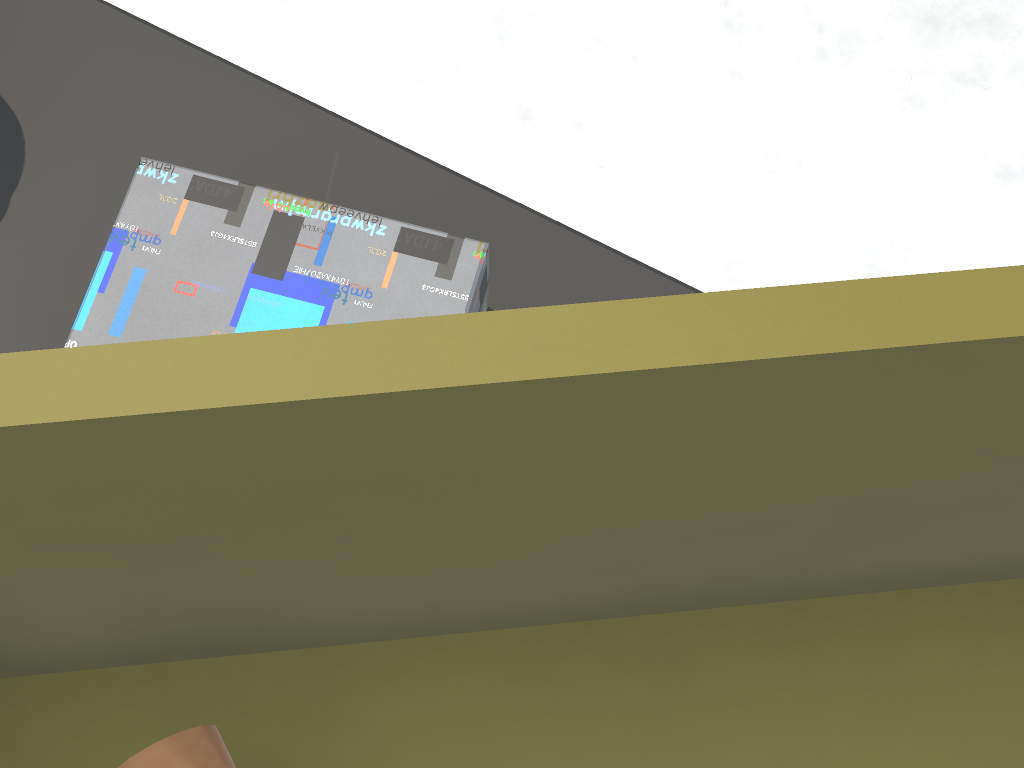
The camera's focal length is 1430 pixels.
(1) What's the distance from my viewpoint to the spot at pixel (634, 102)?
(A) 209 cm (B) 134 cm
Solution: B
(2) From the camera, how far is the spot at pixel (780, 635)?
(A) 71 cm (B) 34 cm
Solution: B
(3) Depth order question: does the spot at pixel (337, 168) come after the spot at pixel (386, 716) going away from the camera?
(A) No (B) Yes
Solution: B
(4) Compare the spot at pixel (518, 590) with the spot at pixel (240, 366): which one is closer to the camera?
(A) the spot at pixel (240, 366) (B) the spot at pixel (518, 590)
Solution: A
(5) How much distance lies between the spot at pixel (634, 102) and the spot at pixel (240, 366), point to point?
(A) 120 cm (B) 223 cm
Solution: A
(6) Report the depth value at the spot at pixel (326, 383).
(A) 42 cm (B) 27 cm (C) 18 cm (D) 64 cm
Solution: C
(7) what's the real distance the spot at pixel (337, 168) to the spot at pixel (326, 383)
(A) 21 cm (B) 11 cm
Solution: A
